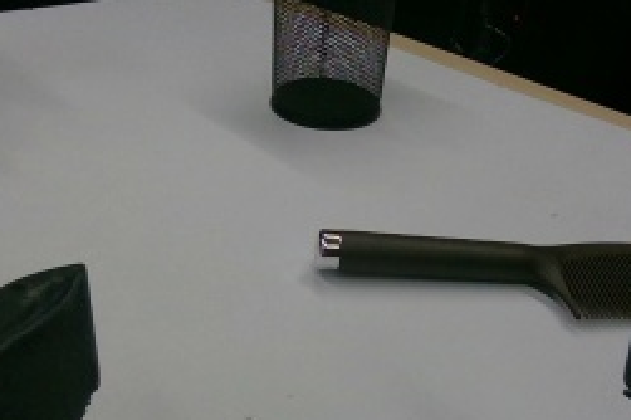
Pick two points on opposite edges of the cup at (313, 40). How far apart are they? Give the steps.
Actual span ≈ 7.7 cm
Opposite edges: (272, 40), (388, 40)
Apparent span = 388 - 272 = 116 px
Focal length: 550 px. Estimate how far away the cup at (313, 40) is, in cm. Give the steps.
Depth = focal length × actual span / apparent span = 550 × 7.7 / 116 = 36.5 cm
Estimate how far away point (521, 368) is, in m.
0.22
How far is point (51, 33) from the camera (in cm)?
50.4
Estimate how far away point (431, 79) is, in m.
0.48
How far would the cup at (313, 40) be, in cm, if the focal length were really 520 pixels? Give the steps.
Depth = focal length × actual span / apparent span = 520 × 7.7 / 116 = 34.5 cm
